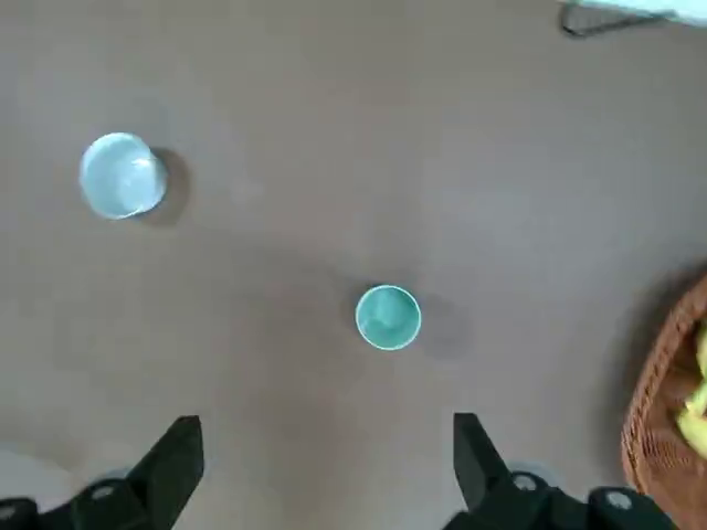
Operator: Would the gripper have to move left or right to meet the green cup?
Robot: Right
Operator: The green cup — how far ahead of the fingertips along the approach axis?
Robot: 41.4 centimetres
